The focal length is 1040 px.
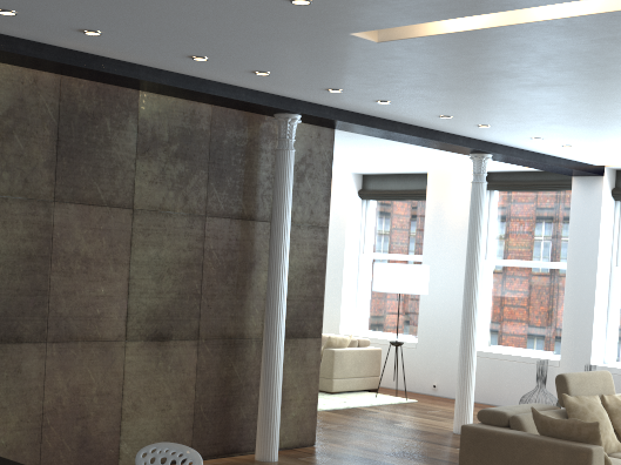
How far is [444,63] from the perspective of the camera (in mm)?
6795

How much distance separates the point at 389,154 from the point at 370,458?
4404 mm

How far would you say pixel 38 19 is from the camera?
6009 mm

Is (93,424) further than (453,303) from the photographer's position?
No

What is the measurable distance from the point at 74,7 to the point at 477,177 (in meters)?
6.08

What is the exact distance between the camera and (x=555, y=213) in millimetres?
13364

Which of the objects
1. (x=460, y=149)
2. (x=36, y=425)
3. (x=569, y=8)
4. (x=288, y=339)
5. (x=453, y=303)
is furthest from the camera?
(x=453, y=303)

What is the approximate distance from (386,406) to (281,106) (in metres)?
5.29

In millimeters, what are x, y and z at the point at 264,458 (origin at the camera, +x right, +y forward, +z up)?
(-380, 8593, -1883)

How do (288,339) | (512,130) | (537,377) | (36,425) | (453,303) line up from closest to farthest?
1. (36,425)
2. (288,339)
3. (512,130)
4. (537,377)
5. (453,303)

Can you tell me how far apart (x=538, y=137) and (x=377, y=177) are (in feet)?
16.6

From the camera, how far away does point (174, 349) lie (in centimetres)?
818

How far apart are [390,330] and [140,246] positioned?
296 inches

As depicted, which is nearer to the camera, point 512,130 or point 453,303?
point 512,130

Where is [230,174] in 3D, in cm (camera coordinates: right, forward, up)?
(-66, 859, 48)

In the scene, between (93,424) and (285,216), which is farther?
(285,216)

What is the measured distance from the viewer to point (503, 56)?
649 cm

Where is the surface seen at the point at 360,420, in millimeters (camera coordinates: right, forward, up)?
(544, 11249, -2039)

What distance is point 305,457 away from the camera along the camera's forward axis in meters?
8.92

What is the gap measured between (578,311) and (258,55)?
715cm

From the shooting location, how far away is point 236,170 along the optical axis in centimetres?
865

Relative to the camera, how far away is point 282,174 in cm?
868

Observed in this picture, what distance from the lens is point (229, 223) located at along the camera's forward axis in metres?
8.60
